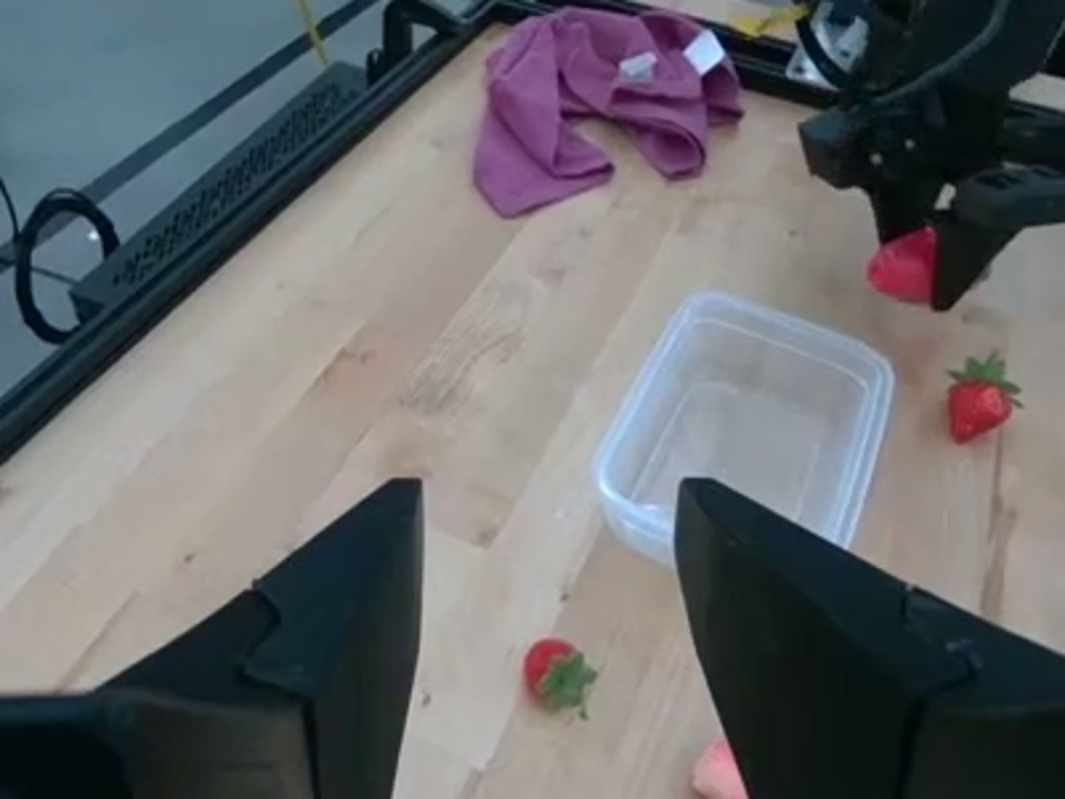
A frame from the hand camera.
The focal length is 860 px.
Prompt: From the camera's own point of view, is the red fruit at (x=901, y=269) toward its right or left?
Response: right

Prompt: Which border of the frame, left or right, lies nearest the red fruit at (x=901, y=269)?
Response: right

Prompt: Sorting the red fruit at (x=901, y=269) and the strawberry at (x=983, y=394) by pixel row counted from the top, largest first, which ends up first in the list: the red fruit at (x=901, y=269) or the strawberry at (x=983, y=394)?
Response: the strawberry

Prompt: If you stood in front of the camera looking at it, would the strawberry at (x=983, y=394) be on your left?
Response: yes

